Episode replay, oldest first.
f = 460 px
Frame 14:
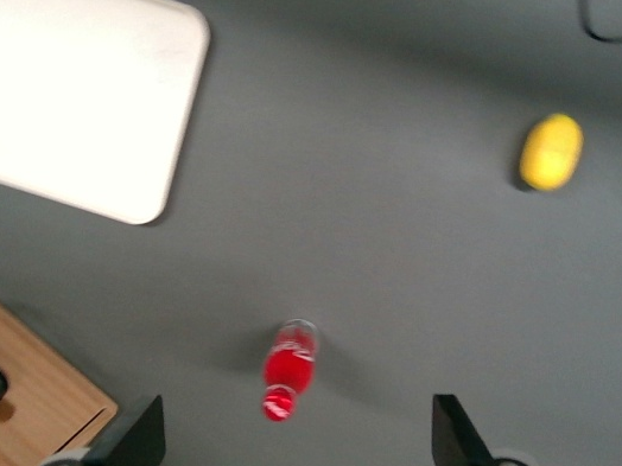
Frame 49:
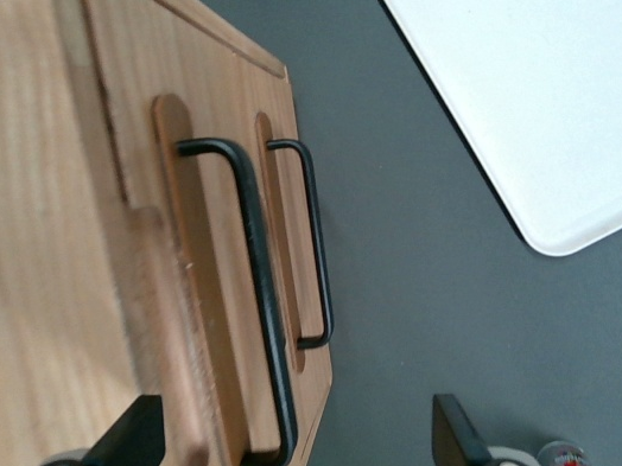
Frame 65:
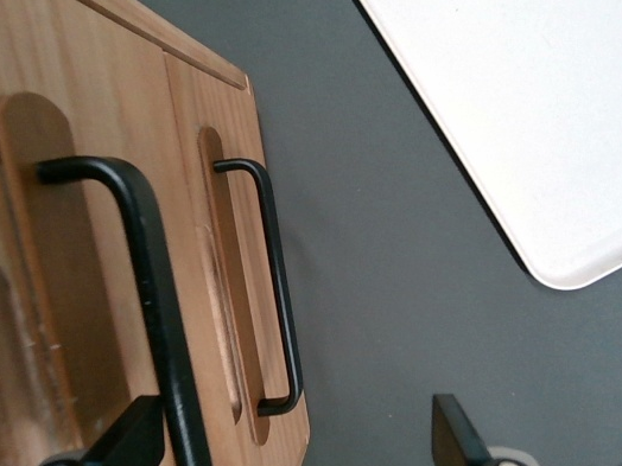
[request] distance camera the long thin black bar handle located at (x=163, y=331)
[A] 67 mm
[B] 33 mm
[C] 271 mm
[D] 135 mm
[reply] D
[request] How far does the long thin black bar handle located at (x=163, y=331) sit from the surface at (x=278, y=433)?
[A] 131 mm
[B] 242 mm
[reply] B
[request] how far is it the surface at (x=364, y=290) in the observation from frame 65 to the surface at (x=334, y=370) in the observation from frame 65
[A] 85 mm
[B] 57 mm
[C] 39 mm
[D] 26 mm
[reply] A
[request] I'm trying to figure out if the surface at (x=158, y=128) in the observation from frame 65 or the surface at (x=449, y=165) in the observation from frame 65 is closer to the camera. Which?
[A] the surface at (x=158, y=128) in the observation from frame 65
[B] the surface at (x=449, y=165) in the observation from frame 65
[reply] A
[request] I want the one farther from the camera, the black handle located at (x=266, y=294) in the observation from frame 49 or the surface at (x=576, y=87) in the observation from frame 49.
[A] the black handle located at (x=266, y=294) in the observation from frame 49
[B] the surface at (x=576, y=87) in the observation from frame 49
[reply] B
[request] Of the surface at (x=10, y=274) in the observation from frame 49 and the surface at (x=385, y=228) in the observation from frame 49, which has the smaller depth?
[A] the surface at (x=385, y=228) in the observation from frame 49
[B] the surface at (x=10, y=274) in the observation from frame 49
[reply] B
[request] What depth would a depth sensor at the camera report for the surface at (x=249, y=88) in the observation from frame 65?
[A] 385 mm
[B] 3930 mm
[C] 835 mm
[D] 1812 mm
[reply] A
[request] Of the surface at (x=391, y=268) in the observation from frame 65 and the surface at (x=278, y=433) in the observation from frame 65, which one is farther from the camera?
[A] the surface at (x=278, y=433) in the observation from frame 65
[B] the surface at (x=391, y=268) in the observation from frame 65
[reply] B
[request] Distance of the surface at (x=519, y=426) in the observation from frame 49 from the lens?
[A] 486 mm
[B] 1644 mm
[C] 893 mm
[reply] A
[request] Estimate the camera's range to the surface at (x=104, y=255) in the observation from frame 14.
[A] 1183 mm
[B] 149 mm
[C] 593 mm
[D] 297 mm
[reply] C
